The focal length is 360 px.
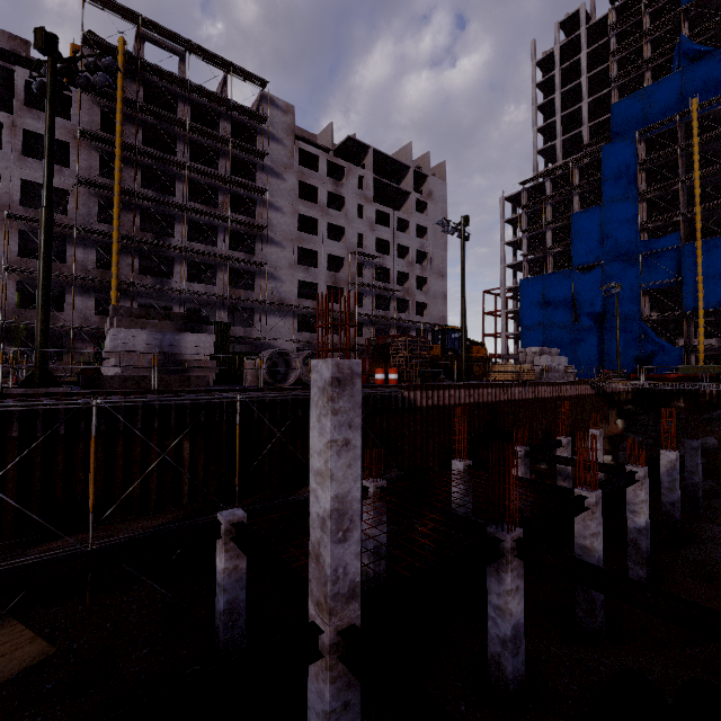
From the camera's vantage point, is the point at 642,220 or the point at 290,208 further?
the point at 642,220

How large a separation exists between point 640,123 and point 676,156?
8854mm

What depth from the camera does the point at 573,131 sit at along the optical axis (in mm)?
61812

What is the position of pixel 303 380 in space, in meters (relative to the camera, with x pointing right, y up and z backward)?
(-2.61, -0.90, -16.55)

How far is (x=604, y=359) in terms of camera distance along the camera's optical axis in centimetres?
4869

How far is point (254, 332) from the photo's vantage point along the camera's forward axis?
39156mm

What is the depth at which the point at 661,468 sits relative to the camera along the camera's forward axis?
18.0 meters

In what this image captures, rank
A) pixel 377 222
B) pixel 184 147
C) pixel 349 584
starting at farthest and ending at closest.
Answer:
pixel 377 222 → pixel 184 147 → pixel 349 584

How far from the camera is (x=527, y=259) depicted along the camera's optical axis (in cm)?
5959

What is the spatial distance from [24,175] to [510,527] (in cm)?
4023

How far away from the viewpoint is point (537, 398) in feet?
94.4

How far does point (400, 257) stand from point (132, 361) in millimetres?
47548

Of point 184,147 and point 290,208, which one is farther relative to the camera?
point 290,208

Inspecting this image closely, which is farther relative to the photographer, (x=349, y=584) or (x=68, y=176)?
(x=68, y=176)

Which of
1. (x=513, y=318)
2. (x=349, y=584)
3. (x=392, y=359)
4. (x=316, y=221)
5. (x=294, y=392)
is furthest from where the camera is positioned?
(x=513, y=318)

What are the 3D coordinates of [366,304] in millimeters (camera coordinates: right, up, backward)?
(840, 7560, -48875)

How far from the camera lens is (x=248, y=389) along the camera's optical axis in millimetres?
14492

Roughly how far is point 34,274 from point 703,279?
65937 millimetres

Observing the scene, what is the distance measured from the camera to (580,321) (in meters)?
50.7

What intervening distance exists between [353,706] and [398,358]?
16.9 m

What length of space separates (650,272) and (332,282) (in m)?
40.0

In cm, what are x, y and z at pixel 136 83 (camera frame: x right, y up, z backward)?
(-2035, 2517, -3281)

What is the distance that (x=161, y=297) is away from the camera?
3638 cm
